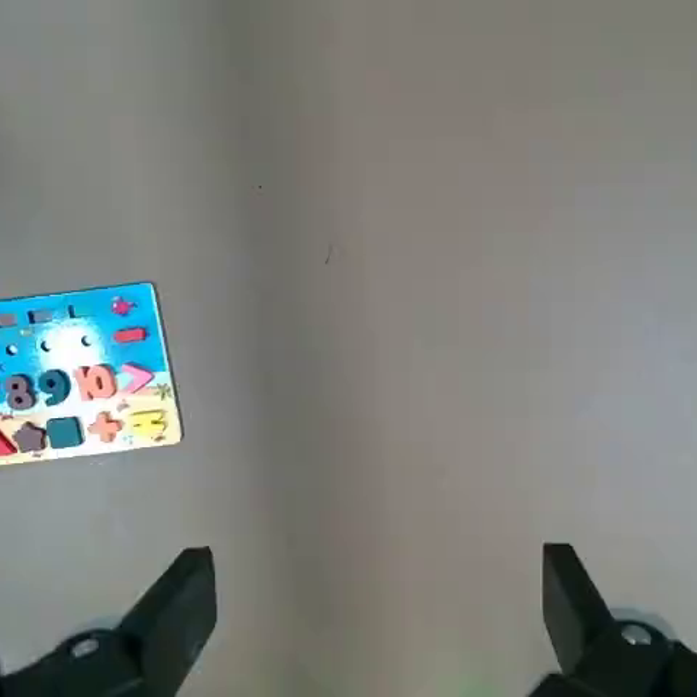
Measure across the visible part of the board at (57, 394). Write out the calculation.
True span ≈ 17.7 cm
Edges: (46, 296), (65, 456)
Apparent span = √((65 - 46)² + (456 - 296)²) = 161 px
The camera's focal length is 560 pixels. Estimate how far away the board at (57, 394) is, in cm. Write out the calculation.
Depth = focal length · true span / apparent span = 560 · 17.7 / 161 = 61.6 cm
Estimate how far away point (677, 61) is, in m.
0.564
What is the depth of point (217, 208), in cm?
58.7
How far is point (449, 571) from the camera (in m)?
0.646
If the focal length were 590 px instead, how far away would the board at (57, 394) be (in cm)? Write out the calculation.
Depth = focal length · true span / apparent span = 590 · 17.7 / 161 = 64.9 cm
